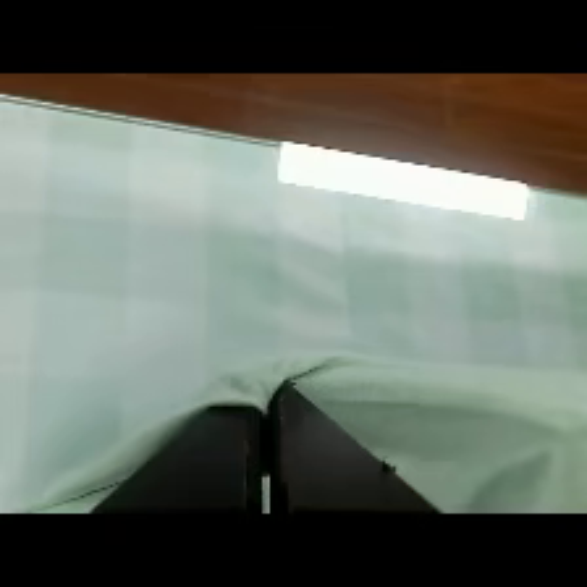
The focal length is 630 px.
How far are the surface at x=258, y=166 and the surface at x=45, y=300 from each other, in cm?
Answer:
13.1cm.
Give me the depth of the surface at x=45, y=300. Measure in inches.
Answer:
10.7in.
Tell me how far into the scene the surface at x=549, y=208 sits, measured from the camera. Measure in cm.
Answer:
40.3cm.
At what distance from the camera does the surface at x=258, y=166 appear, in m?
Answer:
0.334m.
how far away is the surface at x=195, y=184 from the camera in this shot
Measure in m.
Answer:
0.316m.
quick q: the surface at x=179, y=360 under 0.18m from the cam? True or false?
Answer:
False.
